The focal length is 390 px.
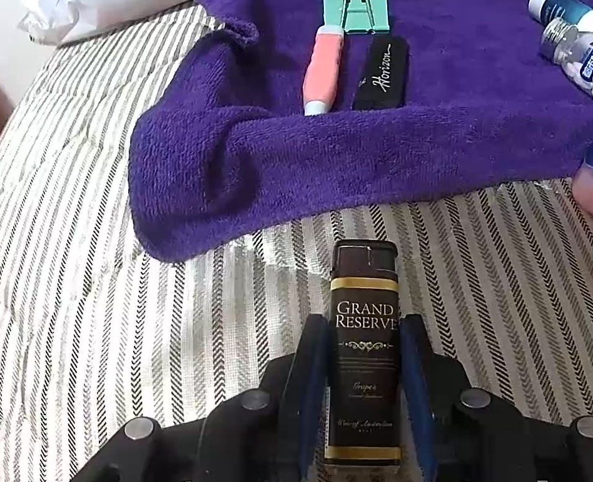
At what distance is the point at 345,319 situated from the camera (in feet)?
0.40

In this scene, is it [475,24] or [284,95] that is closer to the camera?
[284,95]

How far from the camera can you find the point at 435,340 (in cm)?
12.2

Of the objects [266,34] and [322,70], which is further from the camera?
[266,34]

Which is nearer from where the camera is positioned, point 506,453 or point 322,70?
point 506,453

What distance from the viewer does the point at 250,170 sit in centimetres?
13.7

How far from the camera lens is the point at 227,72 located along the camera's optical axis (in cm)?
15.4

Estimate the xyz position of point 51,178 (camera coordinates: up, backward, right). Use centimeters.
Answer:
(3.4, -18.8, -14.4)

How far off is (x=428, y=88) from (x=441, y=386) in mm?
156

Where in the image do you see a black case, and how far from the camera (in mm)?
[381, 82], 170 mm

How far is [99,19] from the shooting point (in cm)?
25.6

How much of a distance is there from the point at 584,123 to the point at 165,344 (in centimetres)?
18.9

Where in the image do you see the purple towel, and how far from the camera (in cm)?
[431, 144], 13.1 cm

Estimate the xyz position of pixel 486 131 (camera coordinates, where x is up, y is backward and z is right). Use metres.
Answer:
(0.041, -0.126, 0.070)

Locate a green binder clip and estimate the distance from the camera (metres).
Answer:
[356, 10], 0.211 metres

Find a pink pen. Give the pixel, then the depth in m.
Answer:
(323,70), 0.180 m

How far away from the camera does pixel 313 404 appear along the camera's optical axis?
86 mm

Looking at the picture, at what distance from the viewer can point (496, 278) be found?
0.13 meters

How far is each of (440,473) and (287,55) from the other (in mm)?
211

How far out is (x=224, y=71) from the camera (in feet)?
0.50

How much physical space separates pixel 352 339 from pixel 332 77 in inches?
4.98
